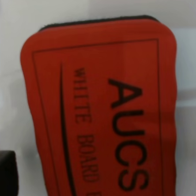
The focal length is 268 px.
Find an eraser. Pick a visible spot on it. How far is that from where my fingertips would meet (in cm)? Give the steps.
Where the fingertips would meet: pixel (105, 160), depth ≈ 12.0 cm
Eraser: pixel (99, 106), depth ≈ 10.6 cm
Ahead = object depth - fingertip depth = 10.6 - 12.0 = -1.4 cm
Right of the fingertips ≈ -0.3 cm
Down from the fingertips ≈ -2.5 cm
Straight-line distance = √(ahead² + right² + down²) = √((-1.4)² + (-0.3)² + (-2.5)²) = 2.9 cm
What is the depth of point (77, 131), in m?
0.109
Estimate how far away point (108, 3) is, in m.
0.113
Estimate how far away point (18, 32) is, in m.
0.119
